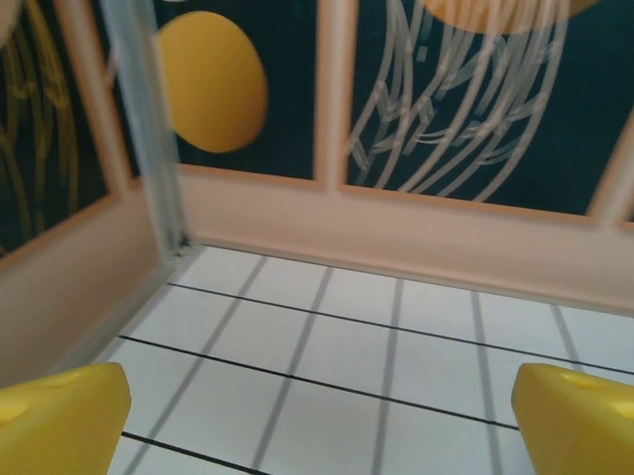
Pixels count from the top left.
distance from camera to the surface at (224, 401) (cm):
38.0
sensor-to-surface at (430, 344) distance (cm):
44.7
estimated depth of the surface at (338, 460) (cm):
33.4
the surface at (310, 105) z-depth (cm):
49.9
the surface at (433, 131) depth estimate (cm):
47.7
range to the surface at (446, 295) (cm):
52.0
the surface at (77, 356) distance to camera (cm):
42.4
